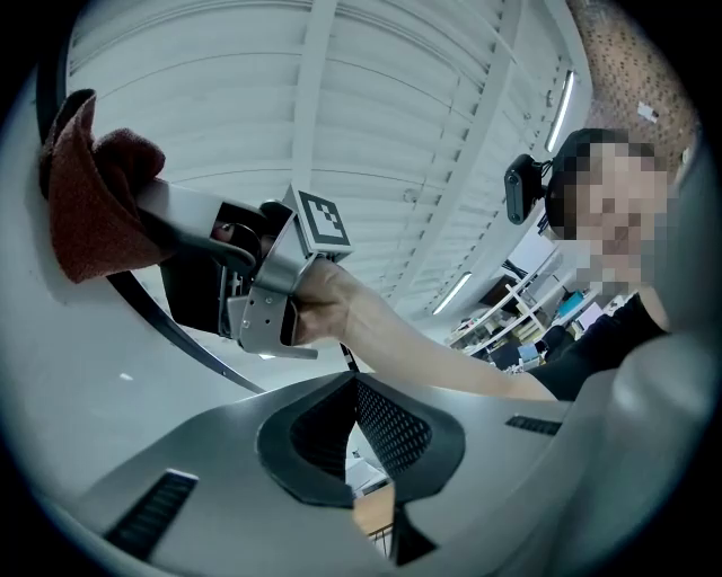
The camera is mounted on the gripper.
camera distance difference point 434,275 vs point 390,262	82 cm
3D dist point 325,192 to point 393,236	90 cm
greater camera distance (point 393,236, point 428,165)	point 393,236
point 325,192 depth estimate	116 cm
